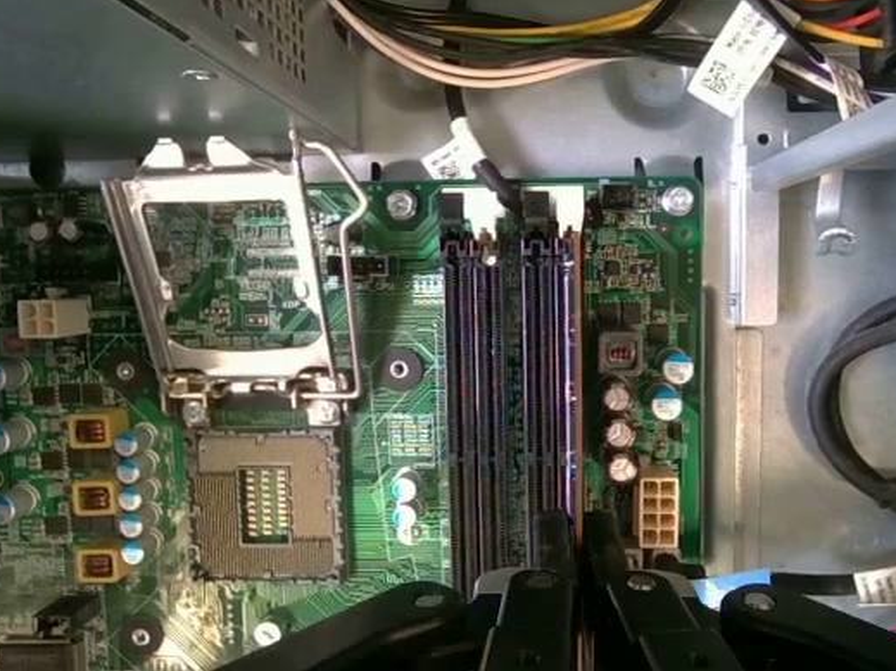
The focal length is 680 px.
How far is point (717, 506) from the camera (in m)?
0.196
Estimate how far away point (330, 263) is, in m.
0.173
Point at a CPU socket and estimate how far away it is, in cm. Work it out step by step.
Location: (261, 495)
Opposite edges: (193, 507), (337, 505)
Apparent size = √((337 - 193)² + (507 - 505)²) = 144 px
Physical size ≈ 3.9 cm
Distance = focal length × physical size / apparent size = 680 × 3.9 / 144 = 18.4 cm
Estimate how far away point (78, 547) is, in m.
0.184
